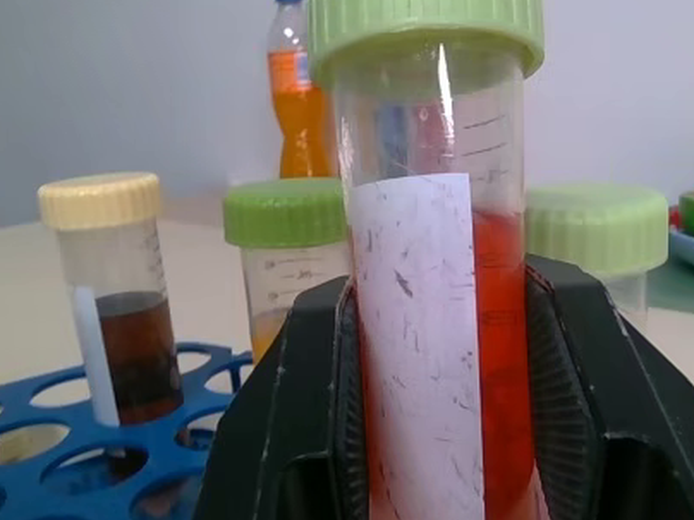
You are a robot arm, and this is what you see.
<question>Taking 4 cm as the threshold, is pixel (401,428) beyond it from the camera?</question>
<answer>yes</answer>
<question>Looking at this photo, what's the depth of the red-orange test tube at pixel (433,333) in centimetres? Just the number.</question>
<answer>8</answer>
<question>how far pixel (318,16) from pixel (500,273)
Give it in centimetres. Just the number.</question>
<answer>4</answer>
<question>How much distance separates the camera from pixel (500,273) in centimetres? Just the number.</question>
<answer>9</answer>
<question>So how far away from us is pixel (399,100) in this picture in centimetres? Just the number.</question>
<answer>8</answer>
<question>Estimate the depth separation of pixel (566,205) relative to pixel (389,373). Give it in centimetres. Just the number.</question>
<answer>4</answer>
